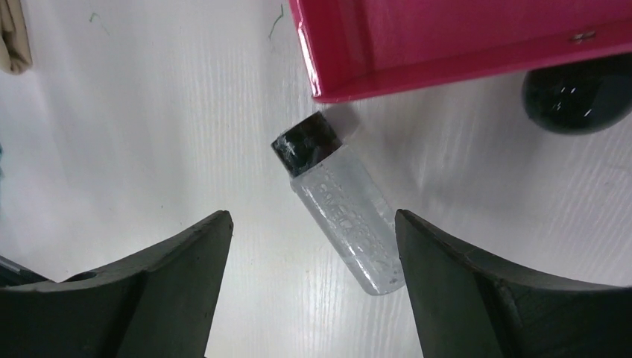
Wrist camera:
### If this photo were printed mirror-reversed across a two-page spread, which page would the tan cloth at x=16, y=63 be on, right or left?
right

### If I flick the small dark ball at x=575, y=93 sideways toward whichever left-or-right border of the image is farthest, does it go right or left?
left

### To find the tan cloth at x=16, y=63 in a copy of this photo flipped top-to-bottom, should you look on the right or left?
left

